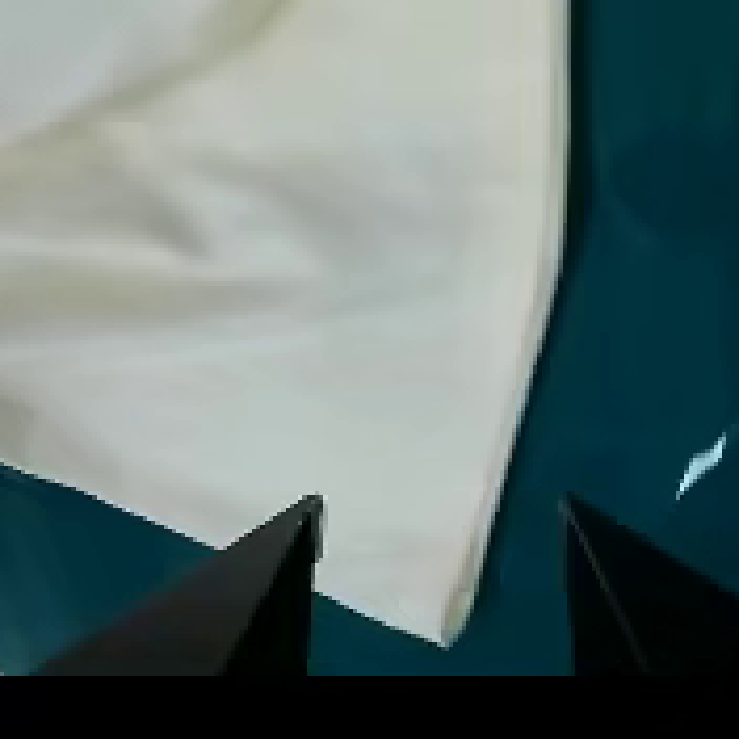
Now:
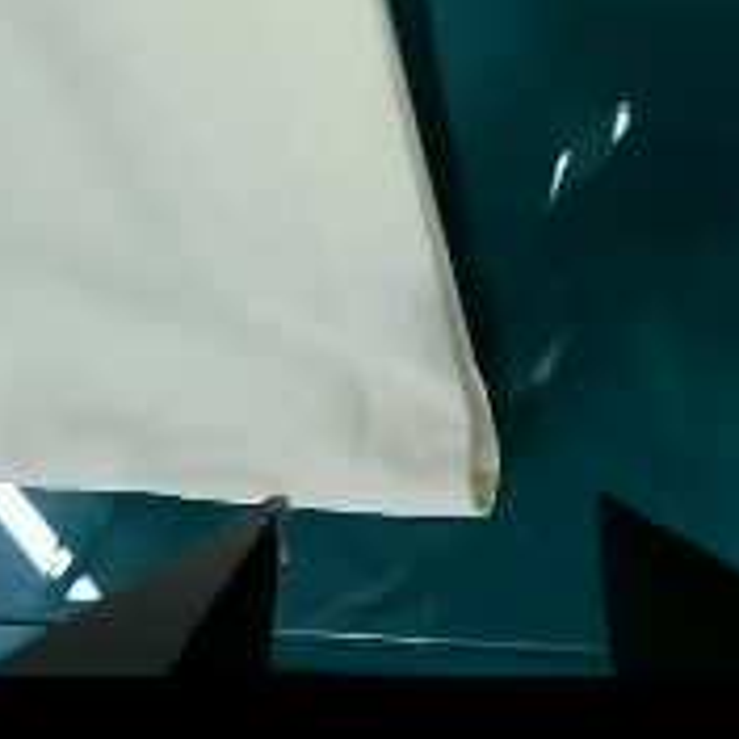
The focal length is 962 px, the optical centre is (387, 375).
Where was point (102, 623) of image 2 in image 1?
on the gripper
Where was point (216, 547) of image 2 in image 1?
on the gripper
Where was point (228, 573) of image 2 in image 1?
on the gripper
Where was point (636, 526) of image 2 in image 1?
on the gripper
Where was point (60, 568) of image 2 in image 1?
out of view
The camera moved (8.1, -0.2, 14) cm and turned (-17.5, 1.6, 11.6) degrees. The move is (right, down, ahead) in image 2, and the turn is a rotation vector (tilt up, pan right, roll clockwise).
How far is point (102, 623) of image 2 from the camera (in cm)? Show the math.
In image 1: it moves with the camera, so can't triangulate
Depth ~ 11.8 cm
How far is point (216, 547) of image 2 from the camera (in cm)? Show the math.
In image 1: it moves with the camera, so can't triangulate
Depth ~ 14.4 cm
